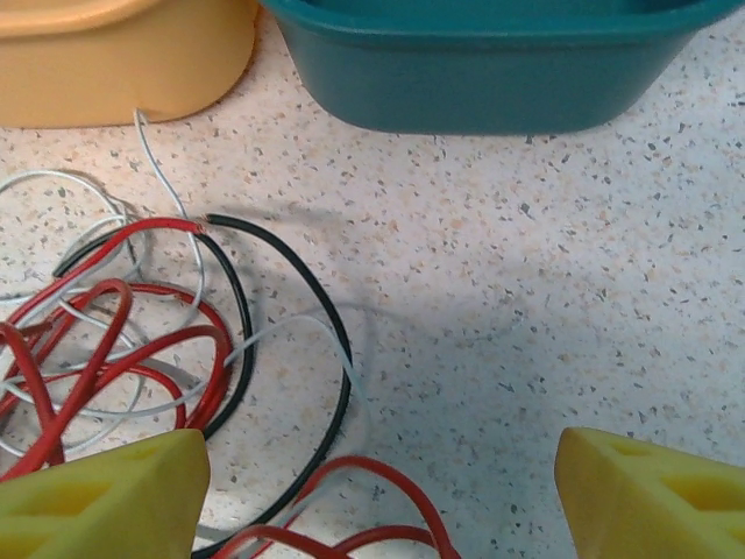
Because of the yellow bin located at x=82, y=61, which side of the frame is the safe lane, right or left?
Right

Splitting the image down the middle, would the right piece hold less or more of the yellow bin located at x=82, y=61 than the left piece?
Less

